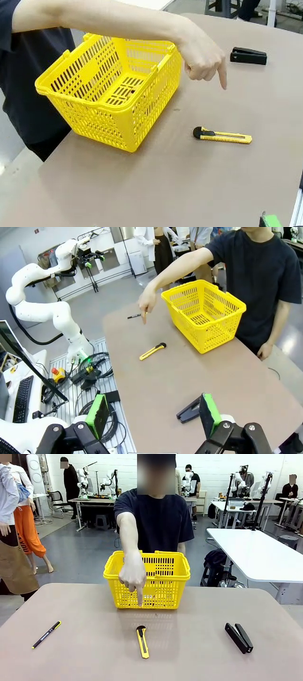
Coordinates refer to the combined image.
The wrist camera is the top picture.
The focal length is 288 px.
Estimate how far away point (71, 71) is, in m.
0.696
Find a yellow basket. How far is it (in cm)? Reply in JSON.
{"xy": [123, 125], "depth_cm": 58.7}
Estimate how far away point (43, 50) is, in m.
0.733
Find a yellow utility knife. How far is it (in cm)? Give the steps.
Position in the image: (223, 136)
Edge pixels: (193, 131), (251, 142)
Span in the image = sqrt((251 - 193)^2 + (142 - 131)^2) = 59 px
Real span: about 14.4 cm
Distance = focal length * real span / span in the image = 288 * 14.4 / 59 = 70.3 cm
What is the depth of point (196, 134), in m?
0.699
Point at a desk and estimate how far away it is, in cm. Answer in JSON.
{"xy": [226, 200], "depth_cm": 58.9}
